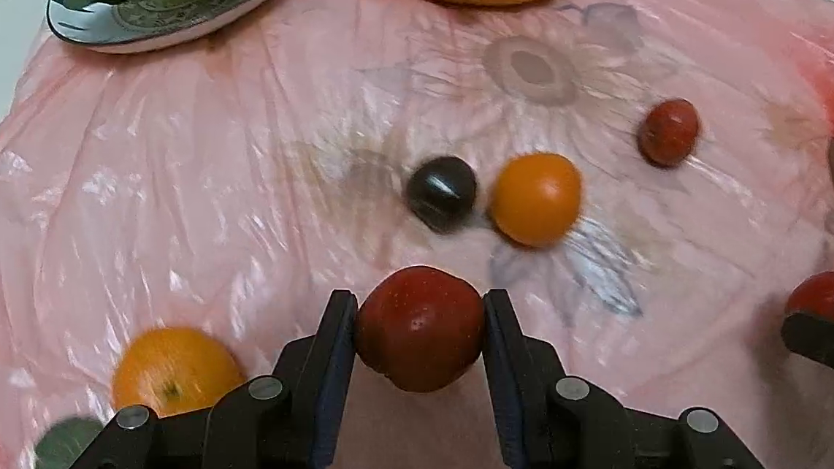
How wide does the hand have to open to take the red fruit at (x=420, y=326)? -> Approximately 3.1 cm
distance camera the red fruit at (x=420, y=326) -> Approximately 10.1 cm
